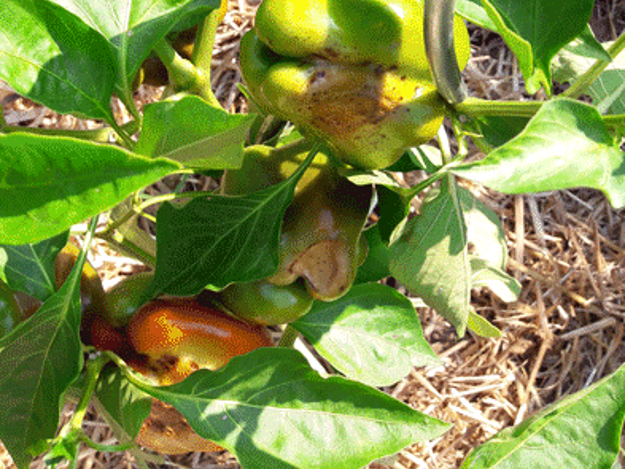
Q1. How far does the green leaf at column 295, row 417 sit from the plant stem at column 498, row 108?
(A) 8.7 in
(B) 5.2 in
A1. B

